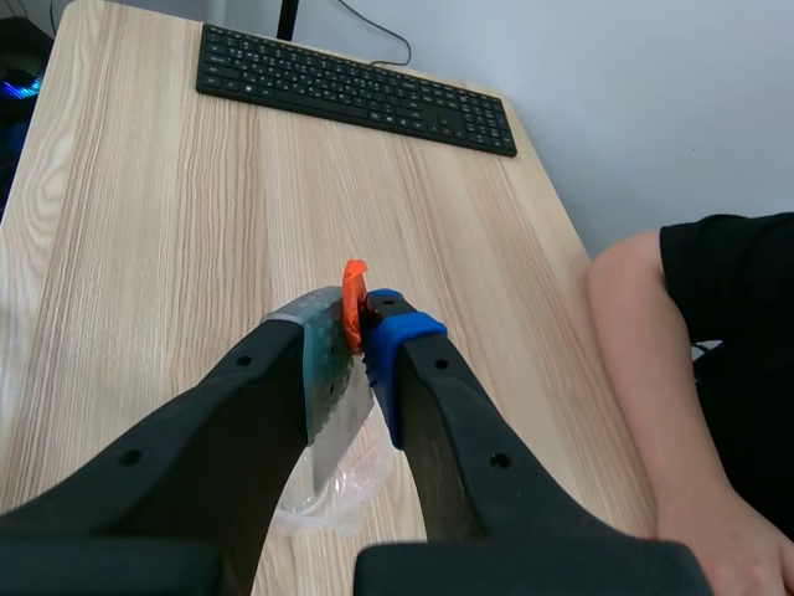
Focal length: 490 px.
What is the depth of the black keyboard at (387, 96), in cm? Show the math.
True span: about 40.8 cm
Edge pixels: (198, 57), (508, 122)
Apparent span = sqrt((508 - 198)^2 + (122 - 57)^2) = 317 px
Depth = focal length * true span / apparent span = 490 * 40.8 / 317 = 63.1 cm
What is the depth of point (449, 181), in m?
0.59
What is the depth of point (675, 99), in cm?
65.0
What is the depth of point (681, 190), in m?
0.71
